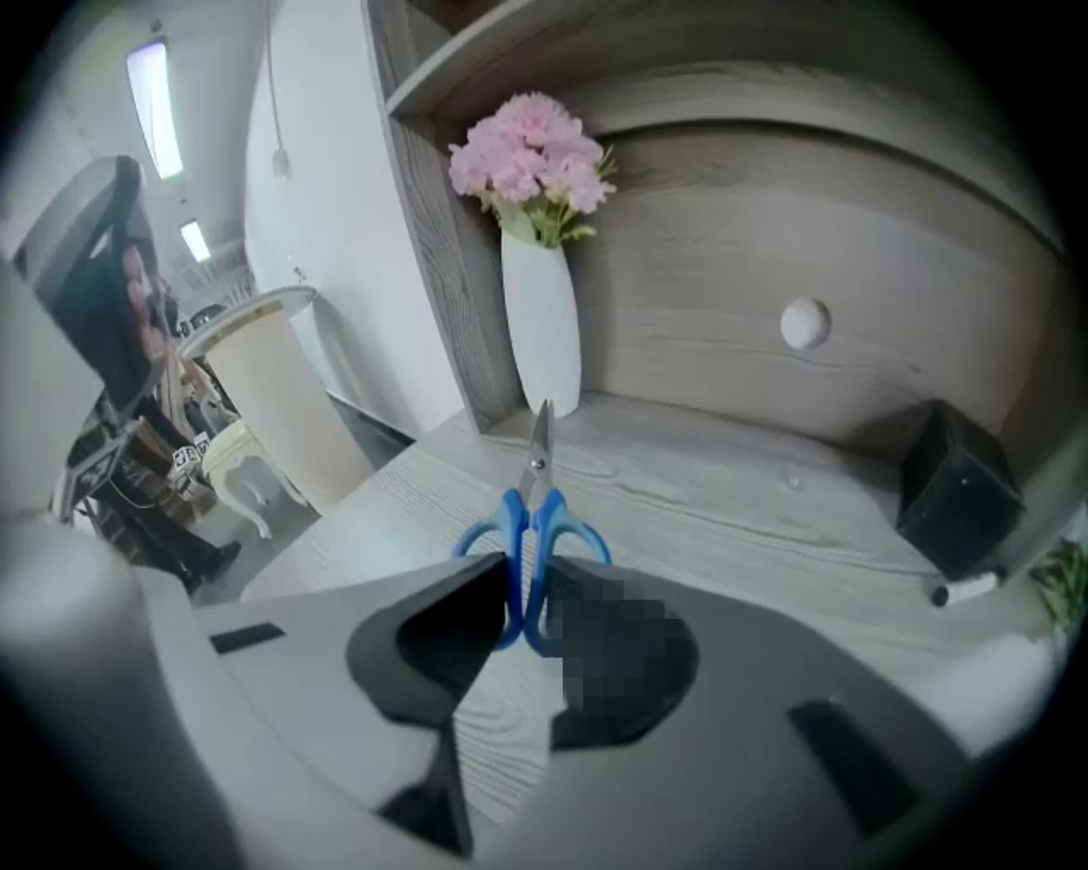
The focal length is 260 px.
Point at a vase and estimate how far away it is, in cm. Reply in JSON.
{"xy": [538, 288], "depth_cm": 22.0}
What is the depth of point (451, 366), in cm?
26.1
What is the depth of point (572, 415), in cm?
30.3
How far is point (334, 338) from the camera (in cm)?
101.6
